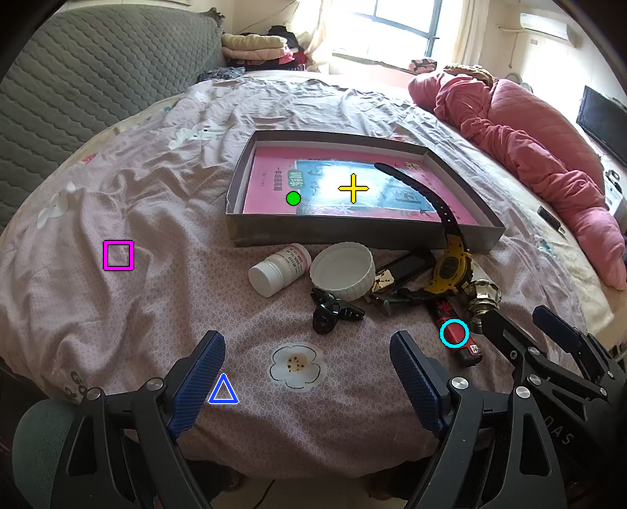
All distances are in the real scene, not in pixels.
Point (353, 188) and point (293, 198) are 0.078 metres apart.
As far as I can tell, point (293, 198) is 0.251 metres from the camera.
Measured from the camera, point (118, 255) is 0.179 metres away.
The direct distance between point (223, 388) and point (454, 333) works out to 0.168 metres.
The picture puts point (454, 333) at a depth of 0.157 metres.
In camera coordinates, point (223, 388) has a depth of 0.126 metres.
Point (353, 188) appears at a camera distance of 0.277 metres.
